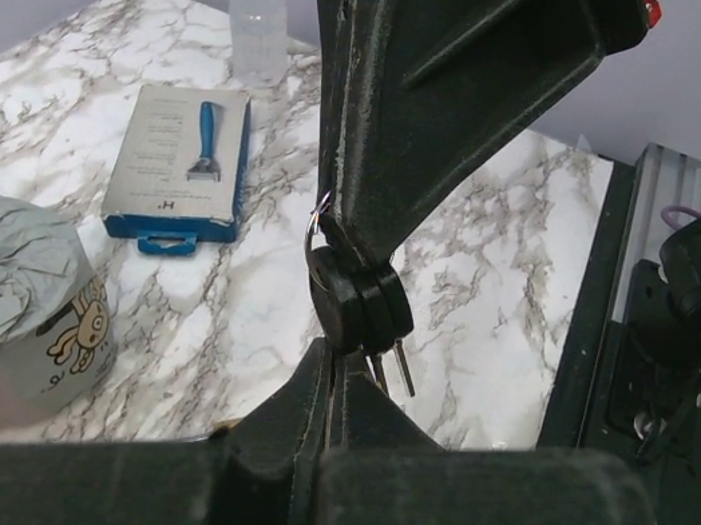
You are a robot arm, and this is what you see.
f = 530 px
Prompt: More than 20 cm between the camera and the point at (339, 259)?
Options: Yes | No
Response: No

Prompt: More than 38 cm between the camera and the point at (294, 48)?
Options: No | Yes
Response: Yes

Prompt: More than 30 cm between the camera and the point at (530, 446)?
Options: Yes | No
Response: Yes

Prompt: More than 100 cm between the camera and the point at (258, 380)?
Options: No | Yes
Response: No

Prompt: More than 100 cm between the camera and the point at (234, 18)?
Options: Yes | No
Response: No

